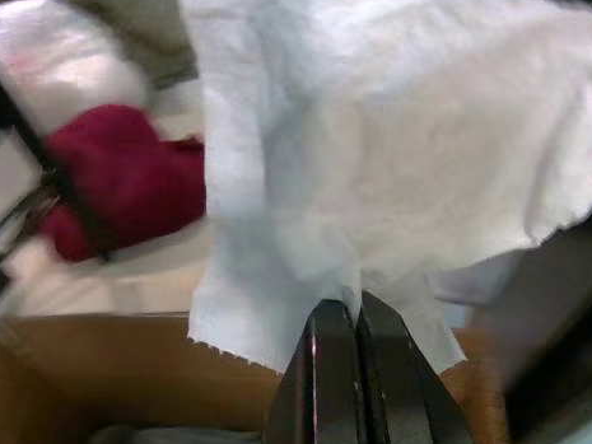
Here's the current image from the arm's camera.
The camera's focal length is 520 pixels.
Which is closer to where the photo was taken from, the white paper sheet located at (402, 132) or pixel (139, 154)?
the white paper sheet located at (402, 132)
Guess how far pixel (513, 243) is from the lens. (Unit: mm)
126 mm
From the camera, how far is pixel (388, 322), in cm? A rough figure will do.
9 cm
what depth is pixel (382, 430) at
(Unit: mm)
69 mm
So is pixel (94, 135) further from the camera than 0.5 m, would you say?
yes
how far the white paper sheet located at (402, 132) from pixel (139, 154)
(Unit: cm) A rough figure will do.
84 cm
